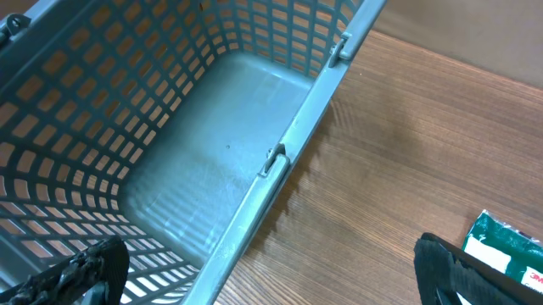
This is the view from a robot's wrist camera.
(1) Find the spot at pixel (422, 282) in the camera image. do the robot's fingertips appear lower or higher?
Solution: higher
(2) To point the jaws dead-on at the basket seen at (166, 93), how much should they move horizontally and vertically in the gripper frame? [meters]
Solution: left by 0.173 / down by 0.037
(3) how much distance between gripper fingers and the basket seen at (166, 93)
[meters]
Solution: 0.414
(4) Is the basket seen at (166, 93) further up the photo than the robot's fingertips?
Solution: yes
